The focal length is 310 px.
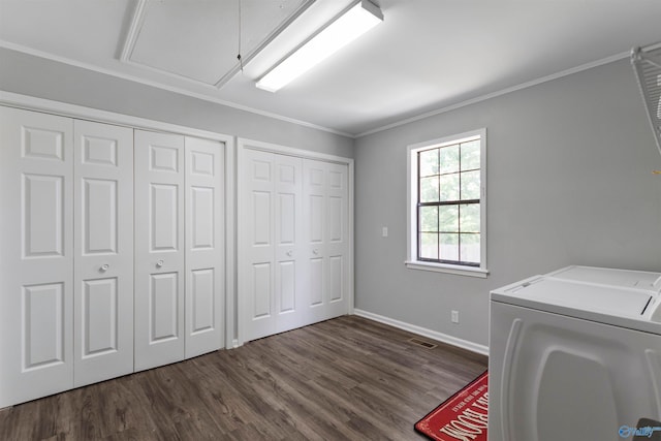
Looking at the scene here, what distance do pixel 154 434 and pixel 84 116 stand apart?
2336 mm

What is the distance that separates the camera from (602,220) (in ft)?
7.77

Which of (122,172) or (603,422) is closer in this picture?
(603,422)

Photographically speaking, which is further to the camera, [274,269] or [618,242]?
[274,269]

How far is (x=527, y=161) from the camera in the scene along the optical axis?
277 cm

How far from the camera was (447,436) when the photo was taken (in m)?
1.88

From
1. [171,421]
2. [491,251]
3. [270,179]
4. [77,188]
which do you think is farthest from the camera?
[270,179]

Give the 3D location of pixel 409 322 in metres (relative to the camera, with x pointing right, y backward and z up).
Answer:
(0.93, -3.68, -1.21)

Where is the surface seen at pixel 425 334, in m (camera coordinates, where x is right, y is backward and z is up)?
(1.06, -3.50, -1.28)

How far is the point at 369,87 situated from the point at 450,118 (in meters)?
1.03

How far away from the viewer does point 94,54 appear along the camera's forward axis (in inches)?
90.0

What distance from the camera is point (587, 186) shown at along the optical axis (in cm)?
244

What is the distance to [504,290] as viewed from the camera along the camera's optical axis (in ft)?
5.12

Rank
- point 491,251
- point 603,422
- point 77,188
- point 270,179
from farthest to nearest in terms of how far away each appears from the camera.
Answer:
point 270,179, point 491,251, point 77,188, point 603,422

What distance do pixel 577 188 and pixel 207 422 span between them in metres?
3.22

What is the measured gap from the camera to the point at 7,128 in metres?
2.17

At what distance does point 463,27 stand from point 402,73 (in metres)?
0.67

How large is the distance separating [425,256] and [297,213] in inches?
63.0

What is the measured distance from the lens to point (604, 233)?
7.72 ft

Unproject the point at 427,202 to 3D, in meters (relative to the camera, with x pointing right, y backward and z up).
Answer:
(1.12, -3.61, 0.20)

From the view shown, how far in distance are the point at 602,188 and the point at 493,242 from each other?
3.00 ft

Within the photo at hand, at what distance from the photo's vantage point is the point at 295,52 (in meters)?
2.13

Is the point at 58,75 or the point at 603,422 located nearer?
the point at 603,422
